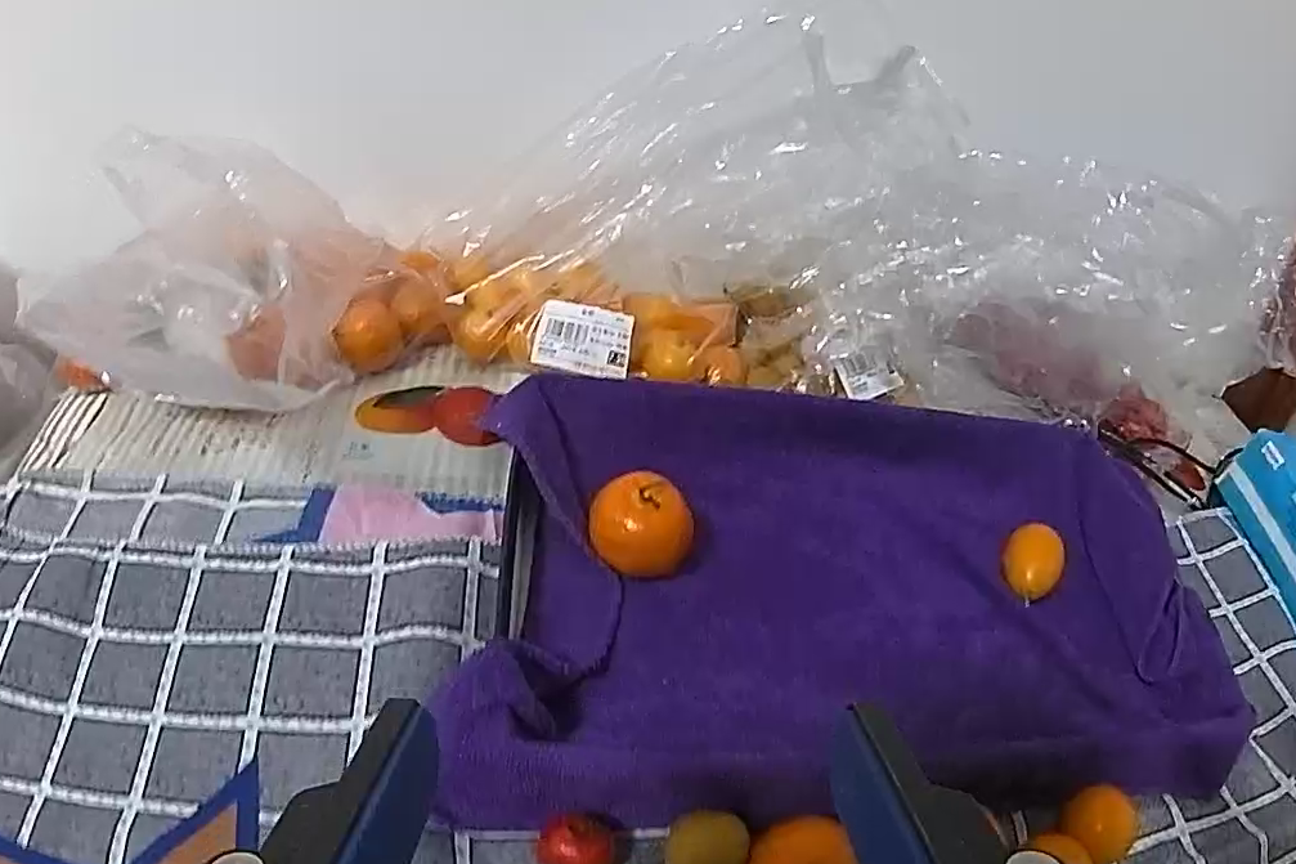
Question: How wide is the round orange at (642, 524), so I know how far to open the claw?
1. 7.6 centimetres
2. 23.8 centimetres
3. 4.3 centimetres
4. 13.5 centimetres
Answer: 3

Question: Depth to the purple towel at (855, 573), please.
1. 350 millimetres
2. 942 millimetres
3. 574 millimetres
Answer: 1

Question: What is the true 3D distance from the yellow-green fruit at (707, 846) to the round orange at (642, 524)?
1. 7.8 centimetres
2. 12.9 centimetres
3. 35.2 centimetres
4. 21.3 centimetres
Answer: 2

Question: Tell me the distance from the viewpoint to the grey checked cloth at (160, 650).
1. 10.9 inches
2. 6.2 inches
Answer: 1

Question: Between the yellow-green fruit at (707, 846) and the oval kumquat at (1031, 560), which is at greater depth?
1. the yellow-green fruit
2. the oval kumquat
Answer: 2

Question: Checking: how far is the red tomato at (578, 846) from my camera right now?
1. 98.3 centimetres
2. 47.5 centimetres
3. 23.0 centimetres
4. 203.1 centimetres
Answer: 3

